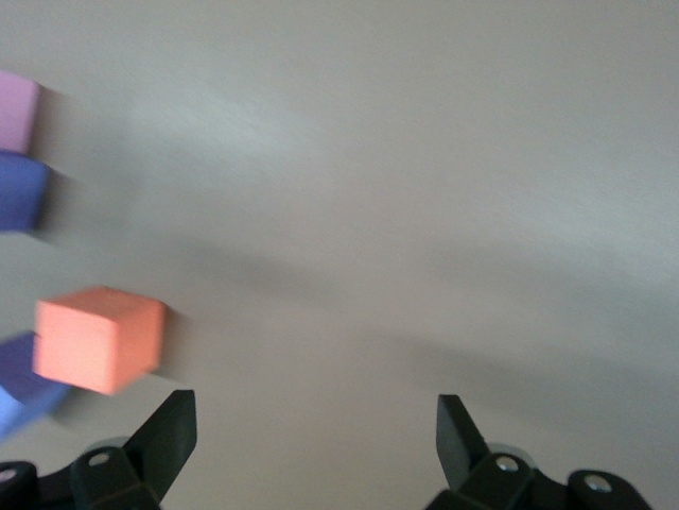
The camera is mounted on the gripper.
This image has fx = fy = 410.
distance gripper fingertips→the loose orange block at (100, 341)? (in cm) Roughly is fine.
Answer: about 22 cm
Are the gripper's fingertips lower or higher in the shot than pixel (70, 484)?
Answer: higher
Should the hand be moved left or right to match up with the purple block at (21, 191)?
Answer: left
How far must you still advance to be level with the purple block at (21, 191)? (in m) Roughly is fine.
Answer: about 0.19 m
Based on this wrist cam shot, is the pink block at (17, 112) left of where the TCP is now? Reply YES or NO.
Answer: YES
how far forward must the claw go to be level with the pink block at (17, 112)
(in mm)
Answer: about 187 mm
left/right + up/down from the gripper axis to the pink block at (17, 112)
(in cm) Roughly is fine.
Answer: left by 26 cm, up by 17 cm
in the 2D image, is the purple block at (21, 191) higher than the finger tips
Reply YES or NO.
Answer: YES
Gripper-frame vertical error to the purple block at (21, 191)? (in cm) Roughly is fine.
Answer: up by 10 cm
